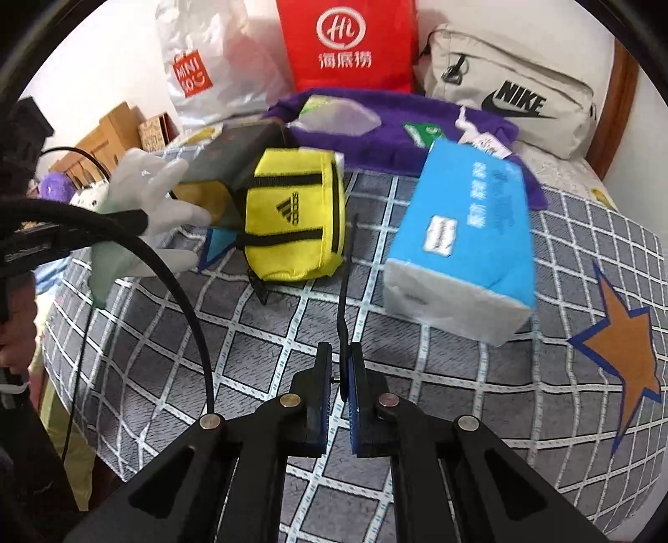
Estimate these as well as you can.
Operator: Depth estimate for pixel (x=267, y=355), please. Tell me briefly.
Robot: Pixel (x=267, y=355) lies at roughly 16.1 cm from the camera.
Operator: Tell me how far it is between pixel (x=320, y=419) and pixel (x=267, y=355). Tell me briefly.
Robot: The segment joining pixel (x=320, y=419) and pixel (x=267, y=355) has a length of 9.7 cm.
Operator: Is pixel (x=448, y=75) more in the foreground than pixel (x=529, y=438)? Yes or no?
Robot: no
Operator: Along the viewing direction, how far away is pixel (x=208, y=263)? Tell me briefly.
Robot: In camera coordinates, pixel (x=208, y=263) has a depth of 20.9 cm.
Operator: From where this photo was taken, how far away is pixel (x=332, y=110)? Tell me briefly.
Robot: The camera is separated from pixel (x=332, y=110) by 30.4 cm.
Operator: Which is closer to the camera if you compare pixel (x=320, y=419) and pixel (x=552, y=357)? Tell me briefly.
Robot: In the comparison between pixel (x=320, y=419) and pixel (x=552, y=357), the closer to the camera is pixel (x=320, y=419).
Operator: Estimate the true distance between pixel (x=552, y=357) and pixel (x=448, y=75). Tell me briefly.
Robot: The Euclidean distance from pixel (x=552, y=357) to pixel (x=448, y=75) measures 41.8 cm.
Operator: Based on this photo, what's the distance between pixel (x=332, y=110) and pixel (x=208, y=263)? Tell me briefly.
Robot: Taking depth into account, pixel (x=332, y=110) and pixel (x=208, y=263) are 26.9 cm apart.
